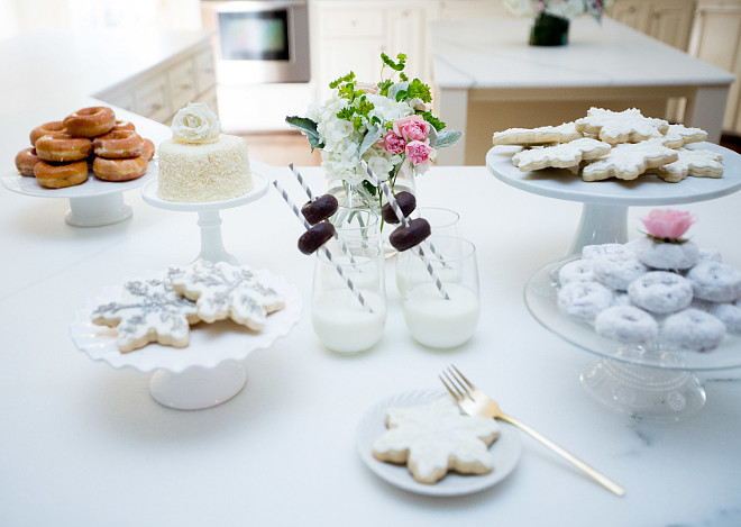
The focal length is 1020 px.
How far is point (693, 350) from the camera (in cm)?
94.6
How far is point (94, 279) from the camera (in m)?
1.293
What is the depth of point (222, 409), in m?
1.036
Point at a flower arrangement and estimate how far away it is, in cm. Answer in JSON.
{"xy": [375, 129], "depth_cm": 118.4}
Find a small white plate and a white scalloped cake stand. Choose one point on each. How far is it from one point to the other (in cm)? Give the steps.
Small white plate: at (451, 479), depth ≈ 90.8 cm
White scalloped cake stand: at (191, 362), depth ≈ 95.3 cm
Offset across the image ≈ 25.9 cm
Depth offset = 95.3 - 90.8 = 4.5 cm
Total distance = √(offset across the image² + depth offset²) = √(25.9² + 4.5²) = 26.3 cm
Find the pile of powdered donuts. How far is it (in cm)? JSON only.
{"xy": [653, 288], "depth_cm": 96.7}
